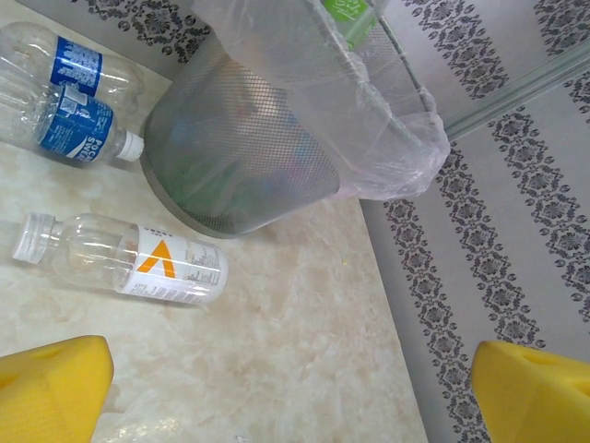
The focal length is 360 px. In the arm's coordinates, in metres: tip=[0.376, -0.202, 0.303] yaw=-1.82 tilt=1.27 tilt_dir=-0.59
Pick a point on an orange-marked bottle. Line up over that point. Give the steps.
Orange-marked bottle: at (138, 266)
Spot straight below the gripper: left of the image
Gap right in the image ≈ 0.042 m
Gap up in the image ≈ 0.136 m
Image right, in the arm's axes = (cos(yaw), sin(yaw)) = (cos(-1.82), sin(-1.82)) = (-0.247, -0.969)
Image up, in the arm's axes = (-sin(yaw), cos(yaw)) = (0.969, -0.247)
Move = gap right × image right + gap up × image up = 0.042 × (-0.247, -0.969) + 0.136 × (0.969, -0.247) = (0.121, -0.074) m
New position = tip + move = (0.376, -0.202) + (0.121, -0.074) = (0.497, -0.276) m
Length of the move = √(0.121² + (-0.074)²) = 0.142 m
Lined up before moving (within 0.02 m)? 0.142 ≥ 0.02, so no
